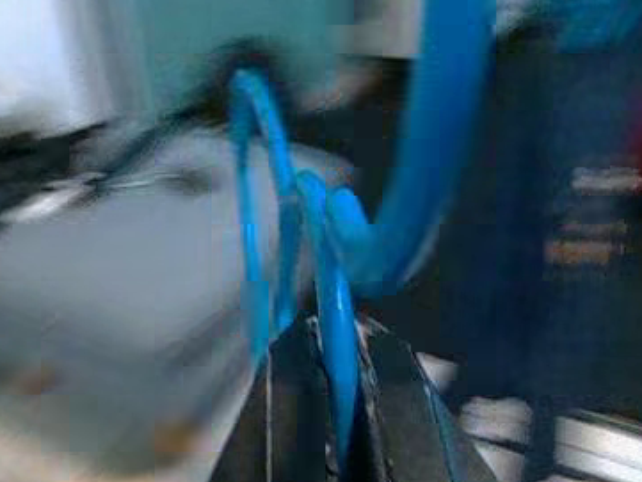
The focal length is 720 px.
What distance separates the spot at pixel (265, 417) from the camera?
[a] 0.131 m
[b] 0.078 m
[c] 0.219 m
[b] 0.078 m
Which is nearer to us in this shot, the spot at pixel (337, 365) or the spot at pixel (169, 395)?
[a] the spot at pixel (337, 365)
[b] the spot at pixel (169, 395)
[a] the spot at pixel (337, 365)
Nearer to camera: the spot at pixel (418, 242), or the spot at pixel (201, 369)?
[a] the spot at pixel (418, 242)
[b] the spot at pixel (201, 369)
[a] the spot at pixel (418, 242)
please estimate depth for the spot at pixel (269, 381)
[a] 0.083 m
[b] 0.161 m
[a] 0.083 m
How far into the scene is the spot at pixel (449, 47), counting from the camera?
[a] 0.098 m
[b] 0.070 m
[b] 0.070 m
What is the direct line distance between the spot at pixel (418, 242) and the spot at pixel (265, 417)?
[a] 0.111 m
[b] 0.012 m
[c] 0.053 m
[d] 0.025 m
[d] 0.025 m
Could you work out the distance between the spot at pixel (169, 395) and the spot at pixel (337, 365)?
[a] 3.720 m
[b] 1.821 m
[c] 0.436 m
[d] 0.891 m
[d] 0.891 m
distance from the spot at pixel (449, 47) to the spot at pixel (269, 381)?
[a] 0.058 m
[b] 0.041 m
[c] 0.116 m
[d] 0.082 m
[b] 0.041 m
